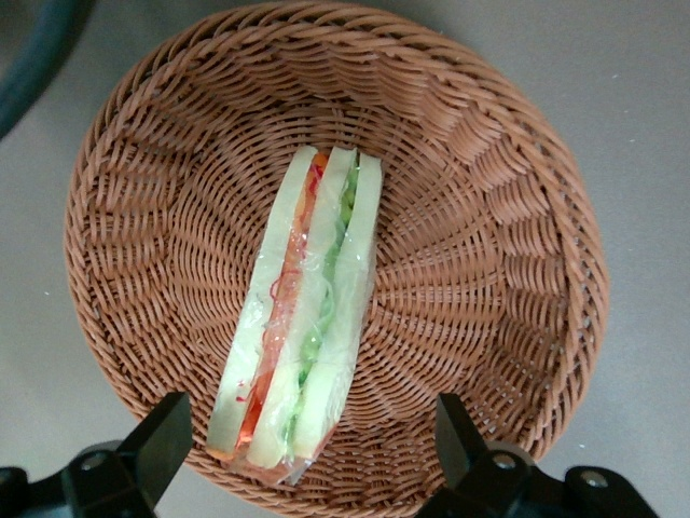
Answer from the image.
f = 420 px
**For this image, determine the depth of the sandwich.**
0.18 metres

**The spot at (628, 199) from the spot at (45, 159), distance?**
0.37 metres

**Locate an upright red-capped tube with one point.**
no upright red-capped tube in this image

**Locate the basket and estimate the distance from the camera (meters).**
(486, 248), 0.23 metres

